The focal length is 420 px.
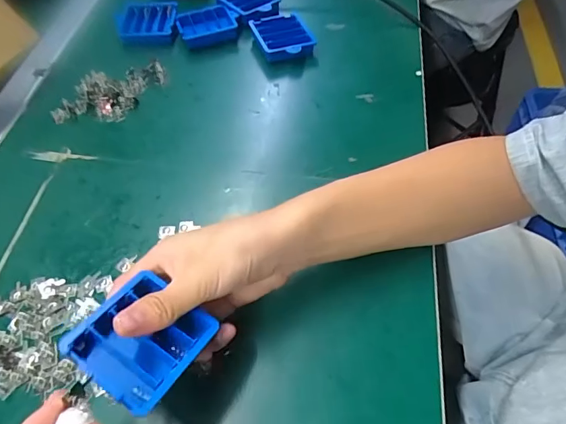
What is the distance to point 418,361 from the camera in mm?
300

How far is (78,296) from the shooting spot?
34.3 cm

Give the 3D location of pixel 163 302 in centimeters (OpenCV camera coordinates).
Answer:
(-7.2, 5.4, 24.6)

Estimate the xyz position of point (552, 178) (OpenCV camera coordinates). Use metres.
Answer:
(0.200, -0.025, 0.320)

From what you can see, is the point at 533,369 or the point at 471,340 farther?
the point at 471,340

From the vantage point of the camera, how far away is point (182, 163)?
42.6 cm

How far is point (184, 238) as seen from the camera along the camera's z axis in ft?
0.945

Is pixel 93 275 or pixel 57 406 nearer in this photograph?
pixel 57 406

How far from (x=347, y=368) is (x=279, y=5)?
0.480 m

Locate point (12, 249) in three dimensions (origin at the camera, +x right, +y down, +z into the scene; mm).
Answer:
(-245, 34, 369)

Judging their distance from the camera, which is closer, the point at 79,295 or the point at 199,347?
the point at 199,347

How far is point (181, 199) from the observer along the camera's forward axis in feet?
1.302

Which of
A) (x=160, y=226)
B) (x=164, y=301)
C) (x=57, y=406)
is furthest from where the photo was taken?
(x=160, y=226)

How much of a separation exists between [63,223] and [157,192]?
9.2cm

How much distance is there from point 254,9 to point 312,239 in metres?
0.389

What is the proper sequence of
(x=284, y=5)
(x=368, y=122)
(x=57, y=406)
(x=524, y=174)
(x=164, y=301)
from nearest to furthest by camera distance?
(x=57, y=406)
(x=164, y=301)
(x=524, y=174)
(x=368, y=122)
(x=284, y=5)

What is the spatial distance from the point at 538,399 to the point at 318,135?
329mm

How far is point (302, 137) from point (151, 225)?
18.1 centimetres

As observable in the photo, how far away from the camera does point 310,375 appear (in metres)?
0.303

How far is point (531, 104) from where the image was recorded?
34.06 inches

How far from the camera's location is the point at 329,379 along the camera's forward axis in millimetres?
301

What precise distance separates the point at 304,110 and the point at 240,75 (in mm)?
98

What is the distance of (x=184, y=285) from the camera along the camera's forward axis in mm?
258
